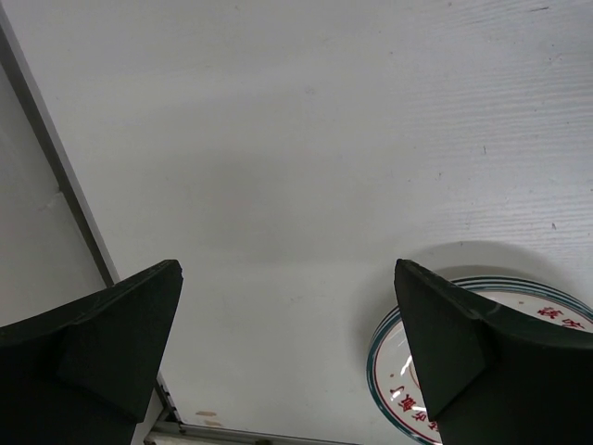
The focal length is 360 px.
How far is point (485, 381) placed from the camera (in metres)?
0.08

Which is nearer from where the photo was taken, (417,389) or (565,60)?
(565,60)

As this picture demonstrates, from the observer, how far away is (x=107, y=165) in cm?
34.1

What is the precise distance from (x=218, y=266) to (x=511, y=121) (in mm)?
276

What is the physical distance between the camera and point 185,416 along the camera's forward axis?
1.604 feet

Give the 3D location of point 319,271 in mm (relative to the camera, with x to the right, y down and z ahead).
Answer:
(18, 40, 334)

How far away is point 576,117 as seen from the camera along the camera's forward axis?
23.3 centimetres

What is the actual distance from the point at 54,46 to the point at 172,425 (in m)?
0.50

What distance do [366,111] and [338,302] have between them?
17.5 cm

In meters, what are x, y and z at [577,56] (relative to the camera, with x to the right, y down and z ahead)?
(0.171, -0.105, 0.220)

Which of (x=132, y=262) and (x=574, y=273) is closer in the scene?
(x=574, y=273)

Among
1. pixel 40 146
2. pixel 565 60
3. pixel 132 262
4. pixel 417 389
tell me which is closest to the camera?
pixel 565 60

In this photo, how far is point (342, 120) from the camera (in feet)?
0.89

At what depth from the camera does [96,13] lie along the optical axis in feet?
0.92

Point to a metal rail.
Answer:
[69,185]

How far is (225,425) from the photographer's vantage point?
47.4cm

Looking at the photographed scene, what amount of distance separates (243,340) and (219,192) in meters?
0.17

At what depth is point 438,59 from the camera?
0.24 m
